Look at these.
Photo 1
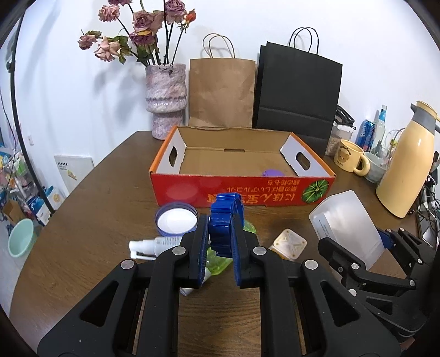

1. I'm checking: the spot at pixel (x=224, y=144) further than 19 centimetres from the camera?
yes
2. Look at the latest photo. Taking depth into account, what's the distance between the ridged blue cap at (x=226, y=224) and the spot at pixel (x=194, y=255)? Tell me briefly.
I get 3.9 centimetres.
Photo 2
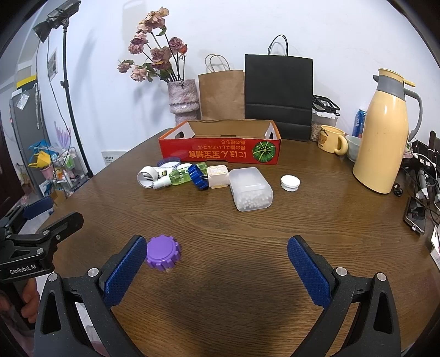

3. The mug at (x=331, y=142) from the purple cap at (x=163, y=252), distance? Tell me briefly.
Around 56.8 centimetres.
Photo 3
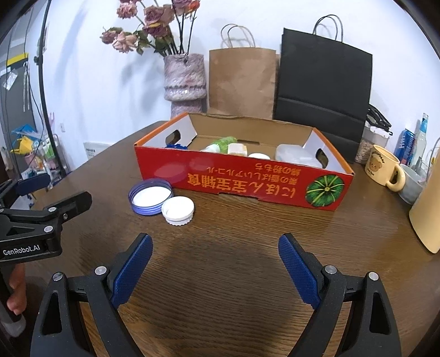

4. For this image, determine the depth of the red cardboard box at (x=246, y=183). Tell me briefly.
I'd estimate 23.0 centimetres.
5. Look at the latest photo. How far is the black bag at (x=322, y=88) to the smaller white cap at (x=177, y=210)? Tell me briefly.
approx 41.8 centimetres
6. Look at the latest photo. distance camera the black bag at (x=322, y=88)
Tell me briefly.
I'd estimate 32.6 centimetres.
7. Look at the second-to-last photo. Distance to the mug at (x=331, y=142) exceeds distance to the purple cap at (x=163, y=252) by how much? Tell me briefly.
The mug at (x=331, y=142) is farther by 25.1 centimetres.
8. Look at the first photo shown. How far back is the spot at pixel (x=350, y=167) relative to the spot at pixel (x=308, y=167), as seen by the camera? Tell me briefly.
7.0 centimetres behind.
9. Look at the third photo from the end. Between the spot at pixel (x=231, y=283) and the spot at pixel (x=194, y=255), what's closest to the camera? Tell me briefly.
The spot at pixel (x=194, y=255) sits closer.
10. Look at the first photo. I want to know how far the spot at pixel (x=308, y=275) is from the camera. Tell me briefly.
Somewhere near 5.4 centimetres.
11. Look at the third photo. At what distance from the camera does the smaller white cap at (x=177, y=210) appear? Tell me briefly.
Estimated at 20.1 centimetres.
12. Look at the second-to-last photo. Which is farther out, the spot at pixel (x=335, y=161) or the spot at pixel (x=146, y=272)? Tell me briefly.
That would be the spot at pixel (x=335, y=161).
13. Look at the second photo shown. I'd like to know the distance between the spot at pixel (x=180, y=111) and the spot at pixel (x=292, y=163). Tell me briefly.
About 49.1 centimetres, straight-line.
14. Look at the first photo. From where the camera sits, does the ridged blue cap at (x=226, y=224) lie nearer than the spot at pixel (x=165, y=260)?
no
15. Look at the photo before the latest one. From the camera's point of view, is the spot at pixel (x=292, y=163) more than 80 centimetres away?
no
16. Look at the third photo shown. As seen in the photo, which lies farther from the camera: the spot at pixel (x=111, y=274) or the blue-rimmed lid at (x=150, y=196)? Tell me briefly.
The blue-rimmed lid at (x=150, y=196), by depth.
